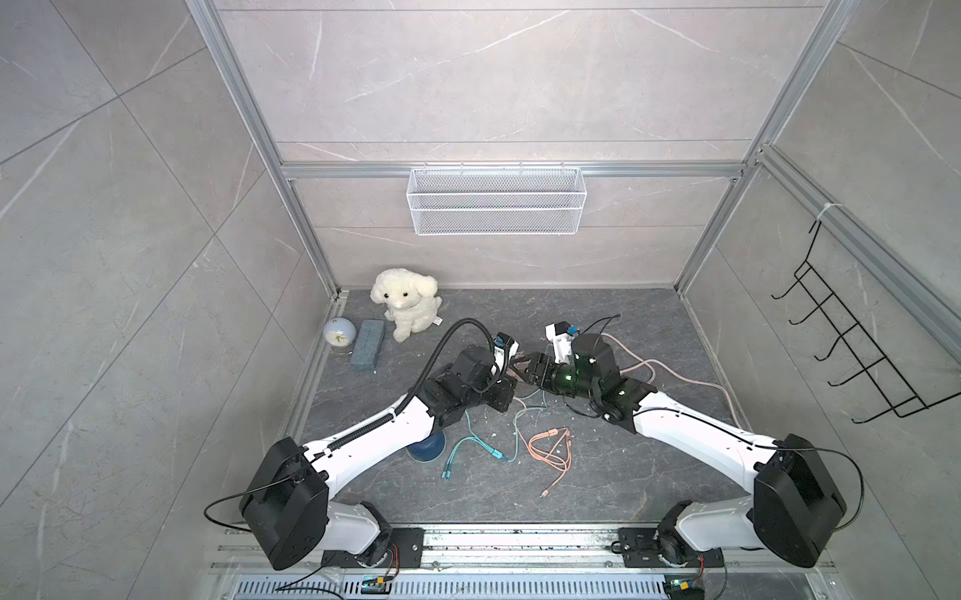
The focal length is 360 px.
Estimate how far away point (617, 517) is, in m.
0.794
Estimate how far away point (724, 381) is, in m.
1.064
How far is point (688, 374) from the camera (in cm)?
101.8
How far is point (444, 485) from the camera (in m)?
0.835
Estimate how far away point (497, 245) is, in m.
1.143
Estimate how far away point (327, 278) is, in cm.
122.3
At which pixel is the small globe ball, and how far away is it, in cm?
(339, 332), 102.2 cm
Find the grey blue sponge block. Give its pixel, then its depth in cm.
(370, 336), 106.7 cm
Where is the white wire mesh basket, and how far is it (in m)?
(463, 207), 0.956 m
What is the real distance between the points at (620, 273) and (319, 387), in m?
0.999
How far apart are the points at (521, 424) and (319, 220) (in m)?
0.825
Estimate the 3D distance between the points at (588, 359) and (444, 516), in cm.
48.3
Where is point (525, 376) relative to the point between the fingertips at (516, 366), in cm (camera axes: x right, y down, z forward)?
1.1, 1.0, -7.7
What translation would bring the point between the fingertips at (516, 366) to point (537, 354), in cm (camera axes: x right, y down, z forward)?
3.5, -3.4, -8.2
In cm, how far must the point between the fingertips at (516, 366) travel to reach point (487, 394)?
13.4
